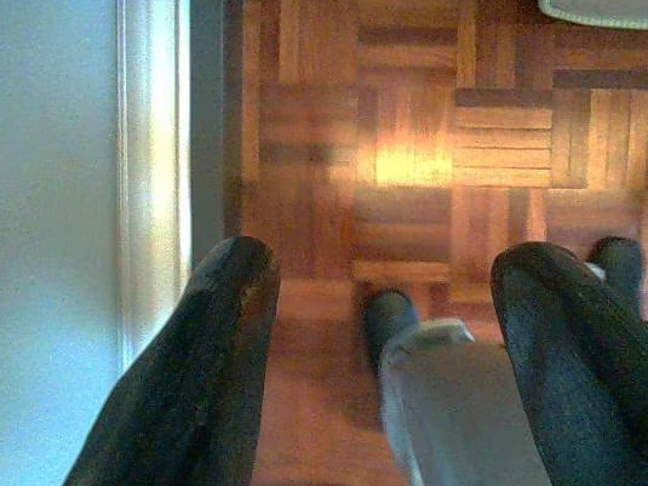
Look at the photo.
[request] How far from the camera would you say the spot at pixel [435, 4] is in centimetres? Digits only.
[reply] 61.7
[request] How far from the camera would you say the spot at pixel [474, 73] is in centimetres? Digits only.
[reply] 61.7
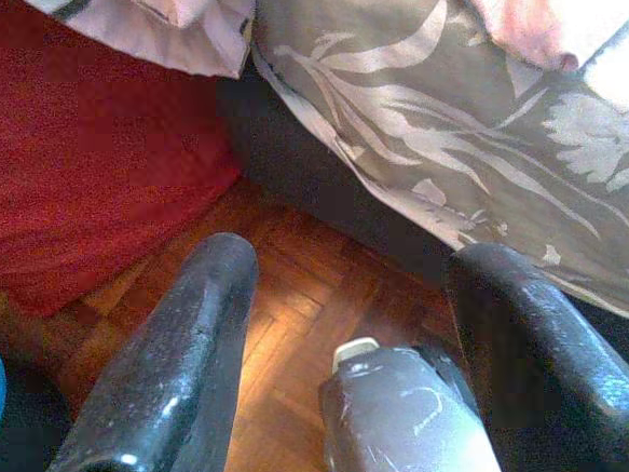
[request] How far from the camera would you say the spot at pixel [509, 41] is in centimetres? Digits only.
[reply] 23.7
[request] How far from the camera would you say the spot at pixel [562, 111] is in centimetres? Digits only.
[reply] 25.9
